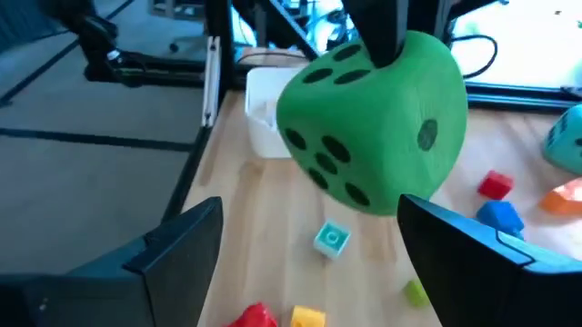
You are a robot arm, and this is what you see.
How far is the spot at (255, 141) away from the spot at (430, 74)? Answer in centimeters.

Around 33.0 centimeters.

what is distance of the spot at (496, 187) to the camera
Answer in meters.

Its depth is about 0.410 meters.

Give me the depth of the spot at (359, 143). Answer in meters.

I'd estimate 0.131 meters.

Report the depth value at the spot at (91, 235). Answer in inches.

I'd estimate 53.4 inches.

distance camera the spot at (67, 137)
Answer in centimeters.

I'd say 182.3 centimeters.

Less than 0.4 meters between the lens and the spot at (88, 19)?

no

